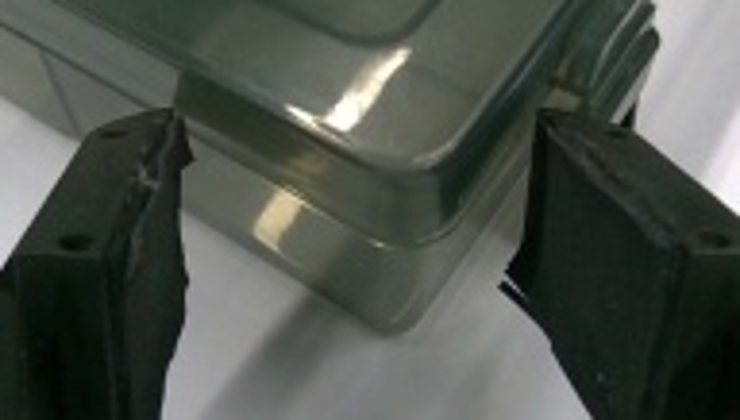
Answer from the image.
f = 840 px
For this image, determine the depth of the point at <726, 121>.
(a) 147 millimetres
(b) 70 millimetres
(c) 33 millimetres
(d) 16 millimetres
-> (a)
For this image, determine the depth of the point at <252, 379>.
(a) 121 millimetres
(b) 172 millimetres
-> (a)
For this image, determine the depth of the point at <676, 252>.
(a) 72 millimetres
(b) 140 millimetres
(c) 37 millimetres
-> (a)
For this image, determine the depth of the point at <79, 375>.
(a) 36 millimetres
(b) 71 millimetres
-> (b)
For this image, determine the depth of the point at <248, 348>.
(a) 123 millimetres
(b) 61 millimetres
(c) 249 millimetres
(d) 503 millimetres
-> (a)
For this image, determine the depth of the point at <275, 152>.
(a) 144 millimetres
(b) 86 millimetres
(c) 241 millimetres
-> (b)
